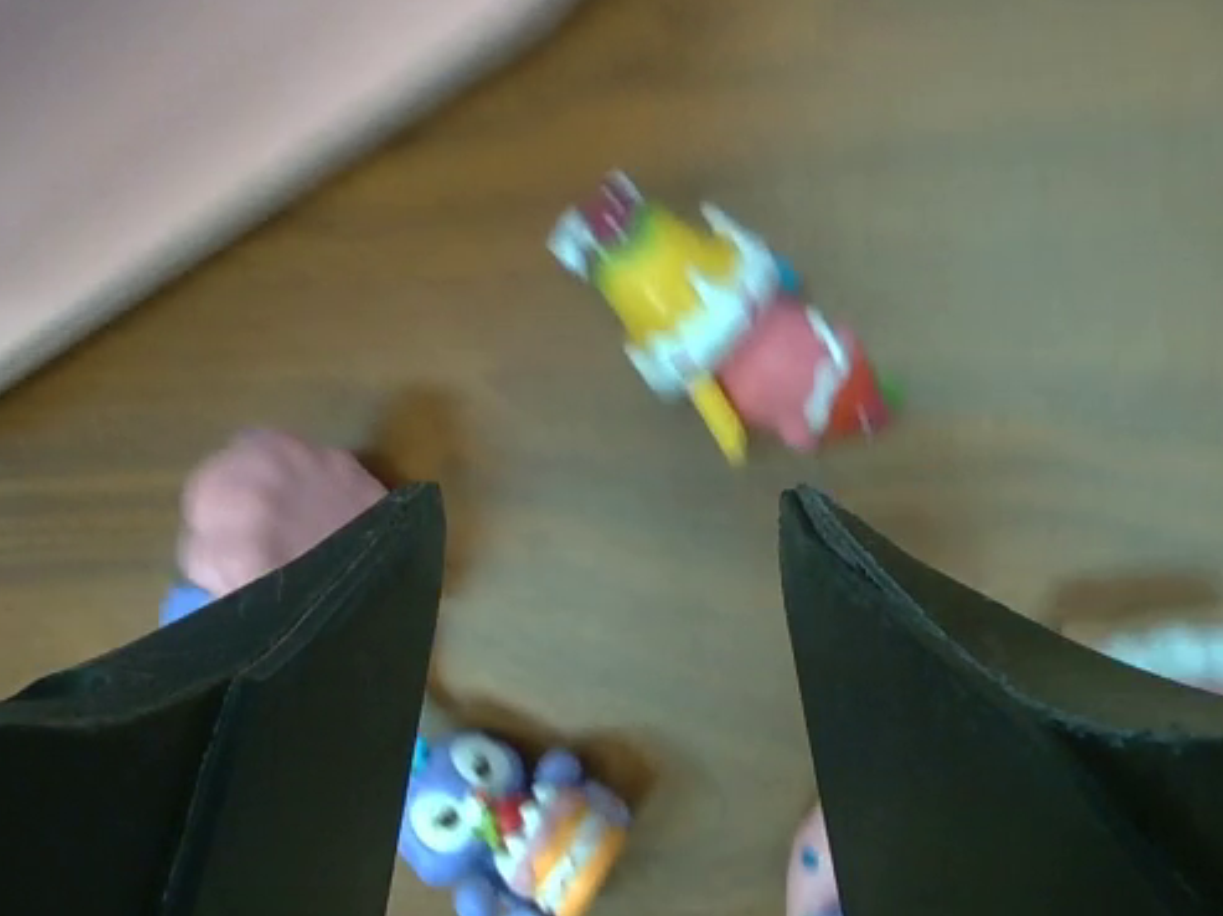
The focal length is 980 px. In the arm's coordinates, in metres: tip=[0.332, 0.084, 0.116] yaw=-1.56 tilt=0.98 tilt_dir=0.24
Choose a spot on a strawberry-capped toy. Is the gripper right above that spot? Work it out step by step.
Strawberry-capped toy: pixel (720, 326)
Spot straight below the gripper: (740, 481)
Error right in the picture ≈ 0.002 m
Error up in the picture ≈ 0.035 m
Picture right, in the arm's axes = (cos(yaw), sin(yaw)) = (cos(-1.56), sin(-1.56)) = (0.011, -1.000)
Picture up, in the arm's axes = (-sin(yaw), cos(yaw)) = (1.000, 0.011)
Move = error right × picture right + error up × picture up = 0.002 × (0.011, -1.000) + 0.035 × (1.000, 0.011) = (0.035, -0.002) m
Goal = tip + move = (0.332, 0.084) + (0.035, -0.002) = (0.367, 0.082) m
Length of the move = √(0.035² + (-0.002)²) = 0.035 m
Lined up (within 0.02 m)? 0.035 ≥ 0.02, so no
